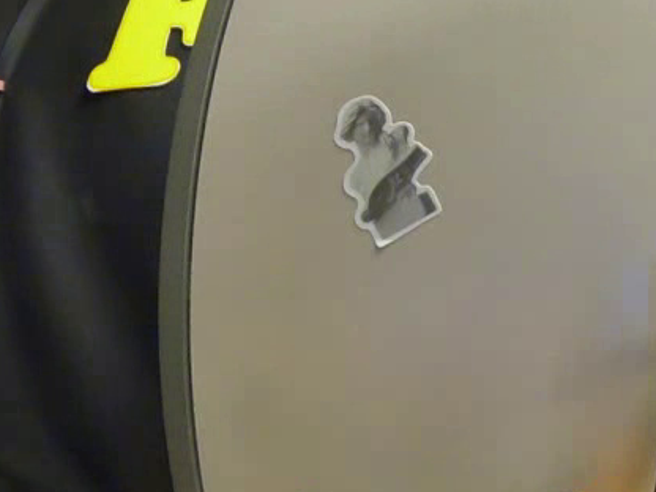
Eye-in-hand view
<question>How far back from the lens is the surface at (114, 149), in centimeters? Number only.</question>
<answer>77.1</answer>
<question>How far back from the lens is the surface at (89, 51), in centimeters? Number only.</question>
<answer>79.3</answer>
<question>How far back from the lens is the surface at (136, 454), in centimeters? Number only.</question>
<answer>73.3</answer>
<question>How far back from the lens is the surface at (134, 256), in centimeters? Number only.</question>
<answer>75.3</answer>
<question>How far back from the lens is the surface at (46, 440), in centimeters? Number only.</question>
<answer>74.5</answer>
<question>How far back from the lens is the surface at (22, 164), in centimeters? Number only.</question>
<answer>77.7</answer>
